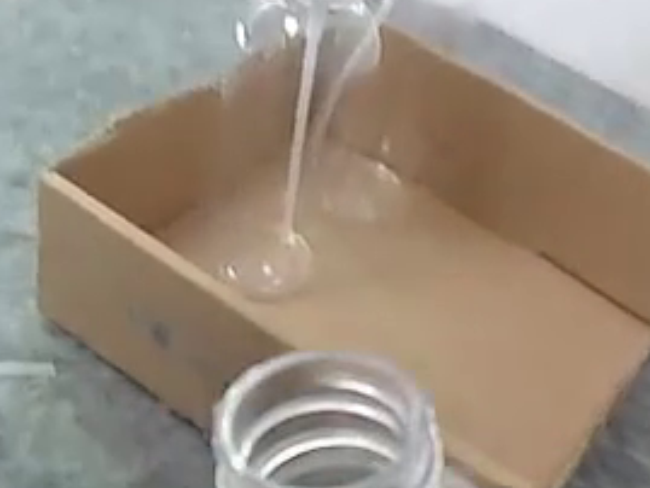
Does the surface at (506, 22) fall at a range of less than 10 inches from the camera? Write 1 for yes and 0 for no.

0

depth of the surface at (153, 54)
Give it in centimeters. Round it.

about 46 centimeters

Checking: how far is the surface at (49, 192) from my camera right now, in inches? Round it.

about 12 inches

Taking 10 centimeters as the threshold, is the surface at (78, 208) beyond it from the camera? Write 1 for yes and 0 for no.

1

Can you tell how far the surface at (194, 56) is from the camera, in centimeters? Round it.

about 46 centimeters

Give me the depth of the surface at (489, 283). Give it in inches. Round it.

about 16 inches

